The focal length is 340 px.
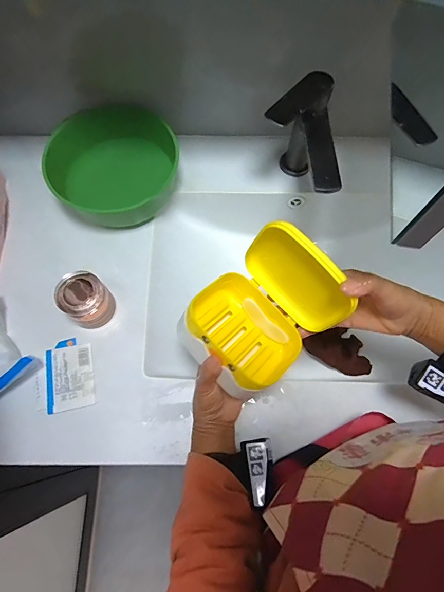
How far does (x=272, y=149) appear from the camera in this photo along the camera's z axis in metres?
0.620

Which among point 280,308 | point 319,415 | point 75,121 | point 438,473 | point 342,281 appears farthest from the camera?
point 75,121

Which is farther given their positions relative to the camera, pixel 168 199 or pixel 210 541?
pixel 168 199

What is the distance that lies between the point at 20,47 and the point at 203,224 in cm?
37.3

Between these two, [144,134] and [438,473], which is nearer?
[438,473]

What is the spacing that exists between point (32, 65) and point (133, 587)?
4.892 ft

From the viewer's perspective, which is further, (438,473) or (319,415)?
(319,415)

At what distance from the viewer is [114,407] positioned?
46.2cm

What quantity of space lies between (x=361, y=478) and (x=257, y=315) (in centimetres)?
22.3

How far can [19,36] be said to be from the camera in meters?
0.497

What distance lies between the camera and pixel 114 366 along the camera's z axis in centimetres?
48.3

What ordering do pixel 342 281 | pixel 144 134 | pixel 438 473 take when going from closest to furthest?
pixel 438 473 < pixel 342 281 < pixel 144 134

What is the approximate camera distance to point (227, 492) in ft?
1.182

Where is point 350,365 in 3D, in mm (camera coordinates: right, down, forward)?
(216, 116, 577)

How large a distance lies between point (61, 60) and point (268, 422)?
2.027 feet

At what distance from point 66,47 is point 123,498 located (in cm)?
132.2

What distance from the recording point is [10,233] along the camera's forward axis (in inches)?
21.03

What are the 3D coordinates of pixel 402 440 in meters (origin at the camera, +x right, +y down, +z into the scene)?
(0.139, 0.111, 0.265)

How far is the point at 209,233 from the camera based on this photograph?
0.623 m

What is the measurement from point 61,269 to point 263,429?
37.5cm

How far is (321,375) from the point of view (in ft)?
1.938

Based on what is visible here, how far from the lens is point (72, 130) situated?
1.709ft

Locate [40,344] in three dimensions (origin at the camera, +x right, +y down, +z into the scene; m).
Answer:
(-0.253, 0.068, 0.482)
